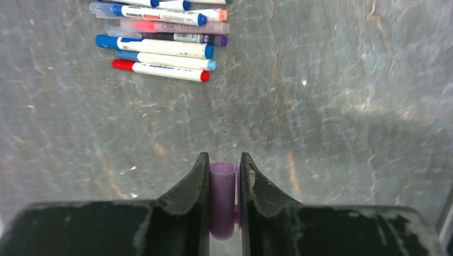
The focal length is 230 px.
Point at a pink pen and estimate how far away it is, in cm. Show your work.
Pixel: (135, 26)
Opposite edges: (119, 25), (229, 28)
Apparent size = √((229 - 119)² + (28 - 25)²) = 110 px
Physical size ≈ 12.1 cm
Depth = focal length · physical size / apparent size = 230 · 12.1 / 110 = 25.3 cm
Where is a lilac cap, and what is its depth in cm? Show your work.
Pixel: (222, 173)
Opposite edges: (222, 162), (222, 239)
Apparent size = 239 - 162 = 77 px
Physical size ≈ 4.2 cm
Depth = focal length · physical size / apparent size = 230 · 4.2 / 77 = 12.5 cm
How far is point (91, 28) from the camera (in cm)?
28.2
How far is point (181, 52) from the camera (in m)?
0.25
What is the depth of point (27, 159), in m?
0.38
